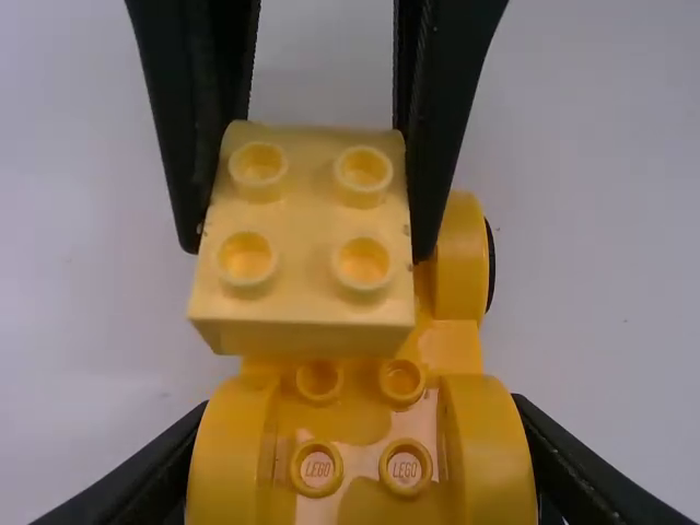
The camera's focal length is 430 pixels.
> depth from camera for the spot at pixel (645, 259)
13.0 centimetres.
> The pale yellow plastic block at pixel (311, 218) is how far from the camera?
6.8 centimetres.
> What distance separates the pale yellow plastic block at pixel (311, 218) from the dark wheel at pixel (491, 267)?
5.3 centimetres.
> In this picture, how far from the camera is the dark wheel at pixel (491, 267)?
10.2 centimetres.
